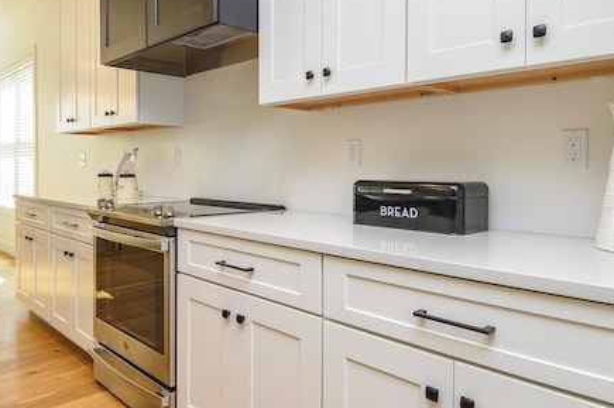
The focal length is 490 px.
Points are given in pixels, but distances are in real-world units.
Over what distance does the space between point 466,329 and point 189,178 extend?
6.81ft

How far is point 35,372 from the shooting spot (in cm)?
252

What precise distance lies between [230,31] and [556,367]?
1566 millimetres

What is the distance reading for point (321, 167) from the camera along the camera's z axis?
2.14m

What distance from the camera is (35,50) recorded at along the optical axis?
461 cm

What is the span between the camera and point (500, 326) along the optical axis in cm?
110

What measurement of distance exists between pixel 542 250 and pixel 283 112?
1309 mm

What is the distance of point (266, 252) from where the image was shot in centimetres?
156

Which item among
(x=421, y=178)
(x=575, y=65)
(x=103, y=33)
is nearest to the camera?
(x=575, y=65)

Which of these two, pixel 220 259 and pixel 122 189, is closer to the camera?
pixel 220 259

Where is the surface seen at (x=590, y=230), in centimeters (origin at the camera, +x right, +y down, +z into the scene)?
(79, 7, 149)

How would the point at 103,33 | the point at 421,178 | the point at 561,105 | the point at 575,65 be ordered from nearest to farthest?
the point at 575,65 < the point at 561,105 < the point at 421,178 < the point at 103,33

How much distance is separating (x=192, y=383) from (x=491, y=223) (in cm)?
122

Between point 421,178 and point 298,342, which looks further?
point 421,178

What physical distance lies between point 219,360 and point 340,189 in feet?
2.72

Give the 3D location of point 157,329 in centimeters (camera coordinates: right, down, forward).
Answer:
(-62, 52, 200)

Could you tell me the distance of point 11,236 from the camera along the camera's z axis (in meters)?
5.34

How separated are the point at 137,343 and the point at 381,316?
1264 mm

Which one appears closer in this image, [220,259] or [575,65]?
[575,65]

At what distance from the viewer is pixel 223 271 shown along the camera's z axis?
1709 mm

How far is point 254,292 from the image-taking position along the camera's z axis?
1.61 metres

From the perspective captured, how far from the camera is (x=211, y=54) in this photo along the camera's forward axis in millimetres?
2381

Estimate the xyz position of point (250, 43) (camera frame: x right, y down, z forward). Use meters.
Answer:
(-0.26, -0.73, 2.15)
